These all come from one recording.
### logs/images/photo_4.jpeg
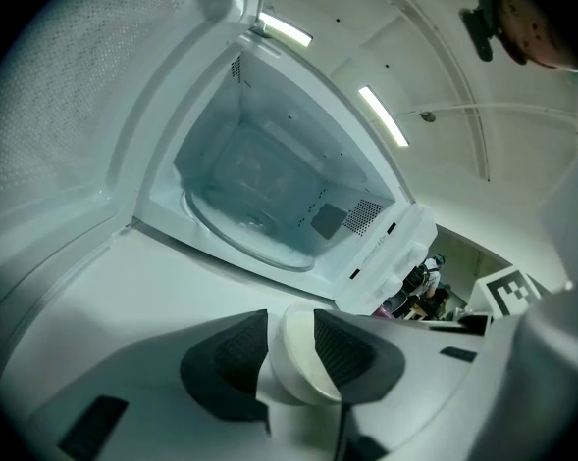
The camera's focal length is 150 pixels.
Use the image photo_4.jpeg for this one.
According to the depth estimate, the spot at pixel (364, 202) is 259 millimeters from the camera.
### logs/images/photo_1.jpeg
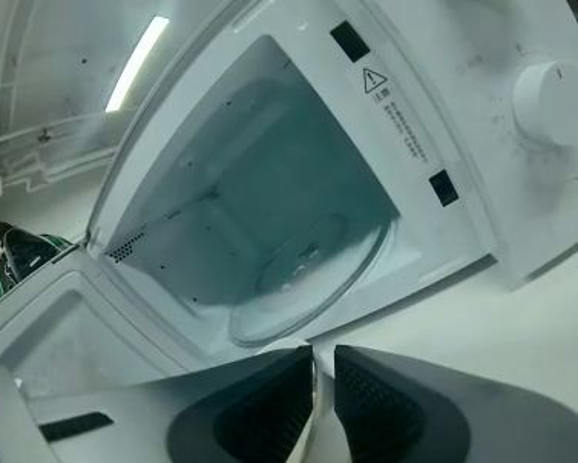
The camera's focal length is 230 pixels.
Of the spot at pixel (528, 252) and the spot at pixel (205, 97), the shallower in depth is the spot at pixel (528, 252).
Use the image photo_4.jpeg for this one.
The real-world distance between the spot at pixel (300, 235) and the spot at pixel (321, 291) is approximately 183 millimeters.
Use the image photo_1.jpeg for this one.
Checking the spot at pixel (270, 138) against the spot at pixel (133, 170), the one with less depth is the spot at pixel (133, 170).
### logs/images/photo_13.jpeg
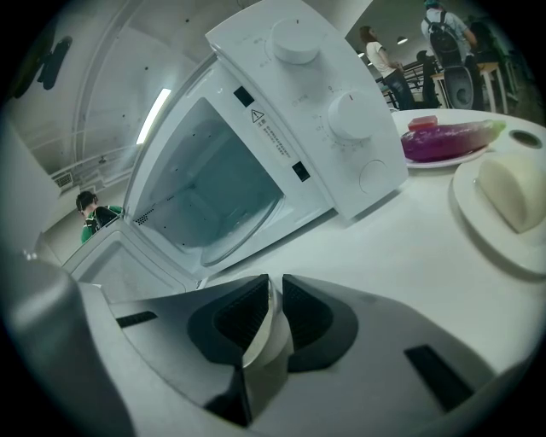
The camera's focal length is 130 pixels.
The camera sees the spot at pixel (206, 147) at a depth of 293 millimeters.
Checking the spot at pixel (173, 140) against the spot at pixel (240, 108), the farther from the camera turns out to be the spot at pixel (173, 140).
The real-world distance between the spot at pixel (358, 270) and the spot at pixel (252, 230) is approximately 141 millimeters.
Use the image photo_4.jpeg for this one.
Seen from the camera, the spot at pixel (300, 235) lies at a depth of 392 millimeters.
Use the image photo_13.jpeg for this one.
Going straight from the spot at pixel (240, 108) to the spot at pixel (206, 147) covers 244 millimeters.
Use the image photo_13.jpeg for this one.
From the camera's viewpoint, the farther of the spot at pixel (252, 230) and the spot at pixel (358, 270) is the spot at pixel (252, 230).
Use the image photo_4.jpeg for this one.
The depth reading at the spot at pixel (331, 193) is 368 millimeters.
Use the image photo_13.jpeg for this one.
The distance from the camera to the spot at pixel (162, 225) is 254 millimeters.
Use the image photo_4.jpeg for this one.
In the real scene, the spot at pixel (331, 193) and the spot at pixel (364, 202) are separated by 121 millimeters, point to point.
